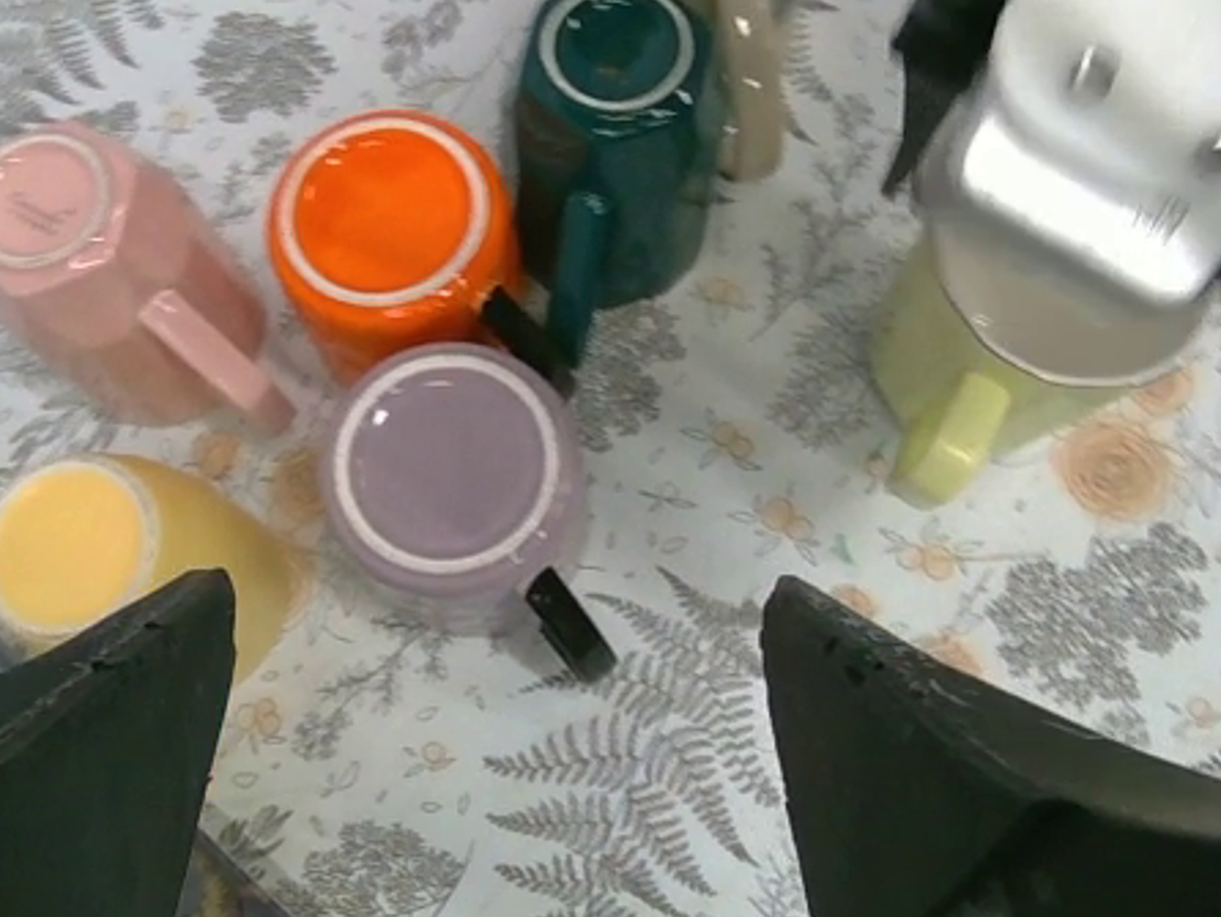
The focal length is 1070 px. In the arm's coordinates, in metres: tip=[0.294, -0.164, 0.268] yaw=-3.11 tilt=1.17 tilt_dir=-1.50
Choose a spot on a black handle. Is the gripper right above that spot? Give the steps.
Black handle: pixel (565, 620)
Spot straight below the gripper: (553, 724)
Offset right in the picture ≈ 0.006 m
Offset up in the picture ≈ 0.028 m
Picture right, in the arm's axes = (cos(yaw), sin(yaw)) = (cos(-3.11), sin(-3.11)) = (-1.000, -0.032)
Picture up, in the arm's axes = (-sin(yaw), cos(yaw)) = (0.032, -1.000)
Move = offset right × picture right + offset up × picture up = 0.006 × (-1.000, -0.032) + 0.028 × (0.032, -1.000) = (-0.005, -0.028) m
Goal = tip + move = (0.294, -0.164) + (-0.005, -0.028) = (0.289, -0.192) m
Length of the move = √((-0.005)² + (-0.028)²) = 0.028 m
Lined up (within 0.02 m)? 0.028 ≥ 0.02, so no
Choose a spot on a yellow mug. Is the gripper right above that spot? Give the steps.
Yellow mug: pixel (91, 535)
Spot straight below the gripper: (553, 724)
Offset right in the picture ≈ -0.133 m
Offset up in the picture ≈ 0.047 m
Picture right, in the arm's axes = (cos(yaw), sin(yaw)) = (cos(-3.11), sin(-3.11)) = (-1.000, -0.032)
Picture up, in the arm's axes = (-sin(yaw), cos(yaw)) = (0.032, -1.000)
Move = offset right × picture right + offset up × picture up = -0.133 × (-1.000, -0.032) + 0.047 × (0.032, -1.000) = (0.135, -0.043) m
Goal = tip + move = (0.294, -0.164) + (0.135, -0.043) = (0.429, -0.207) m
Length of the move = √(0.135² + (-0.043)²) = 0.142 m
Lined up (within 0.02 m)? 0.142 ≥ 0.02, so no
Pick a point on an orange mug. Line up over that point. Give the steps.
Orange mug: pixel (395, 247)
Spot straight below the gripper: (553, 724)
Offset right in the picture ≈ -0.049 m
Offset up in the picture ≈ 0.148 m
Picture right, in the arm's axes = (cos(yaw), sin(yaw)) = (cos(-3.11), sin(-3.11)) = (-1.000, -0.032)
Picture up, in the arm's axes = (-sin(yaw), cos(yaw)) = (0.032, -1.000)
Move = offset right × picture right + offset up × picture up = -0.049 × (-1.000, -0.032) + 0.148 × (0.032, -1.000) = (0.054, -0.146) m
Goal = tip + move = (0.294, -0.164) + (0.054, -0.146) = (0.348, -0.310) m
Length of the move = √(0.054² + (-0.146)²) = 0.156 m
Lined up already (within 0.02 m)? 0.156 ≥ 0.02, so no
